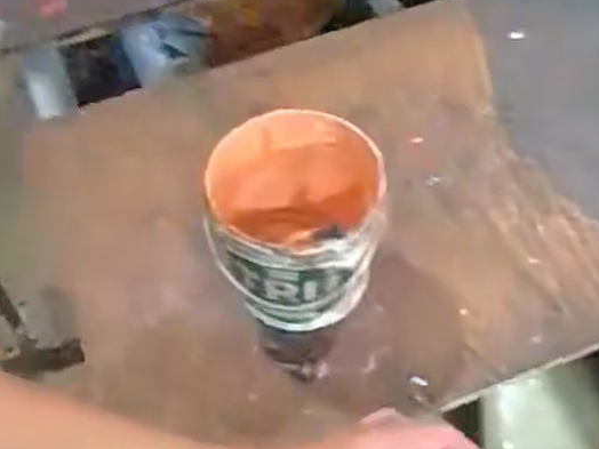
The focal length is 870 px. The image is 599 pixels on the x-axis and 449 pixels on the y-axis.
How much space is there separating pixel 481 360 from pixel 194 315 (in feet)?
0.729

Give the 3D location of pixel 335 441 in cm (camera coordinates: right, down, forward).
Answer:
(1.9, 11.2, 45.2)

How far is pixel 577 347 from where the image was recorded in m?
0.669

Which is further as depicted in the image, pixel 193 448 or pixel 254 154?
pixel 254 154

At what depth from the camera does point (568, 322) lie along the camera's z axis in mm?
678

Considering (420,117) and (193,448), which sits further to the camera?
(420,117)

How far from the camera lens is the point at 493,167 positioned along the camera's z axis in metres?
0.780

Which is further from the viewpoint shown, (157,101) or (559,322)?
(157,101)

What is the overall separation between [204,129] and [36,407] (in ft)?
1.343

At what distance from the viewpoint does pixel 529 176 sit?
2.550 feet

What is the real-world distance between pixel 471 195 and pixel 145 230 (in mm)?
280

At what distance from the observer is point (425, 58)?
0.836 metres

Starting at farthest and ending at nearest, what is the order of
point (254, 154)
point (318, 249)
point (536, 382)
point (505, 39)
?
point (536, 382) → point (505, 39) → point (254, 154) → point (318, 249)

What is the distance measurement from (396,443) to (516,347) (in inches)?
9.42

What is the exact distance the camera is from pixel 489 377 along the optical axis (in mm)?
661

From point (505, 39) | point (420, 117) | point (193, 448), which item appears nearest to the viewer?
point (193, 448)

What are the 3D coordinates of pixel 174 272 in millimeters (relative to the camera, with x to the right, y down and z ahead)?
(-101, 39, 709)

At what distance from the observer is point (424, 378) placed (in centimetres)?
66.1

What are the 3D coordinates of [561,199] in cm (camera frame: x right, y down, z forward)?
(22.9, -2.2, 76.3)

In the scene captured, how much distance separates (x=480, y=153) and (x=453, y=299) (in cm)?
15.9

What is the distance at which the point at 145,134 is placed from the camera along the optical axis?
82.2 cm

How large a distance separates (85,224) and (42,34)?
30.7 cm

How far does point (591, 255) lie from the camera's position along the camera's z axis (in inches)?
27.93
